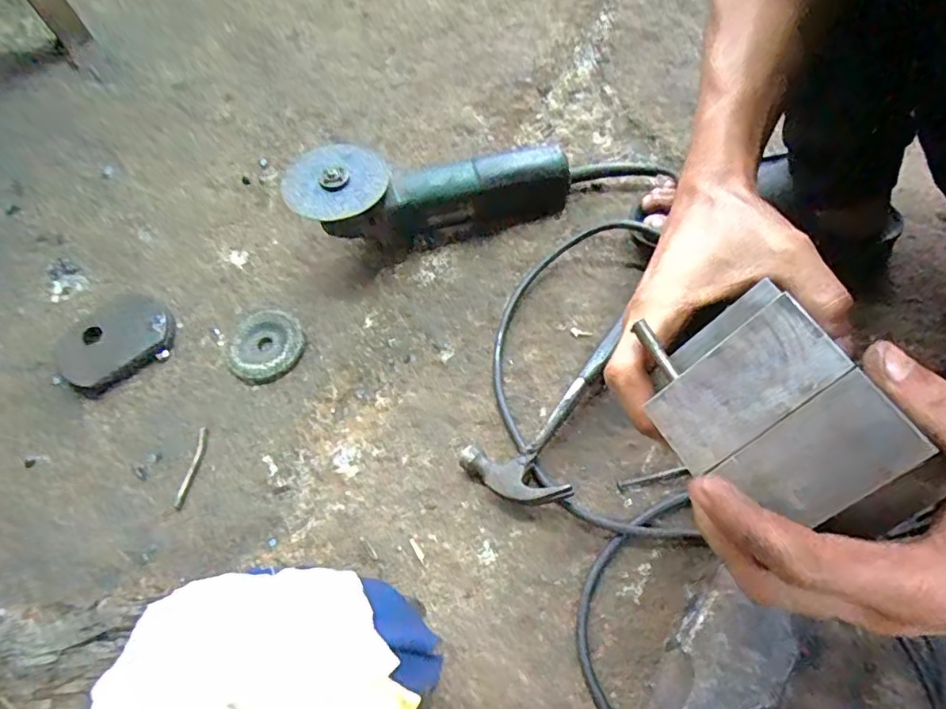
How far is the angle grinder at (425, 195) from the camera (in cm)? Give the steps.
Opposite edges: (282, 194), (568, 194)
Physical size ~ 31.0 cm
Size in the image = 568 - 282 = 286 px
Focal length ~ 570 px
Depth = focal length * physical size / size in the image = 570 * 31.0 / 286 = 61.8 cm
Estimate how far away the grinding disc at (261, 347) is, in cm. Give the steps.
Opposite edges: (226, 347), (305, 347)
Physical size ~ 8.1 cm
Size in the image = 305 - 226 = 79 px
Depth = focal length * physical size / size in the image = 570 * 8.1 / 79 = 58.4 cm
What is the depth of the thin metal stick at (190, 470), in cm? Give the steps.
Opposite edges: (207, 428), (177, 511)
Physical size ~ 8.2 cm
Size in the image = sqrt((207 - 177)**2 + (511 - 428)**2) = 88 px
Depth = focal length * physical size / size in the image = 570 * 8.2 / 88 = 53.1 cm
